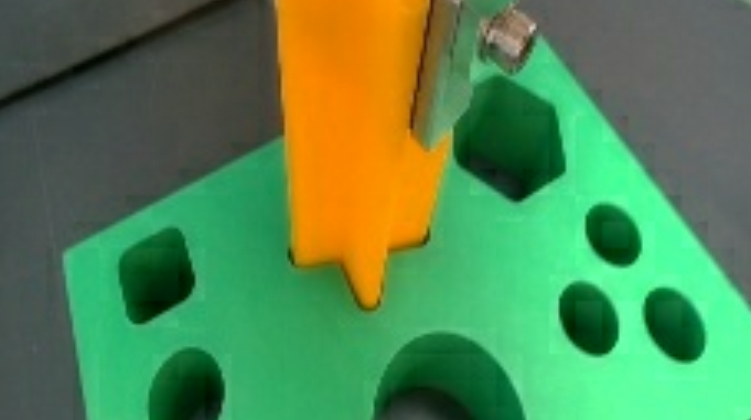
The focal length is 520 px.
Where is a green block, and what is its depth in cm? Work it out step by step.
Location: (603, 365)
Edges: (71, 305), (746, 305)
Size in pixels = 746 - 71 = 675 px
Actual size ~ 25.6 cm
Depth = focal length * actual size / size in pixels = 520 * 25.6 / 675 = 19.7 cm
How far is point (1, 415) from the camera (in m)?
0.227
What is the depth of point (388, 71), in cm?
12.3
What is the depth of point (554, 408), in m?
0.178
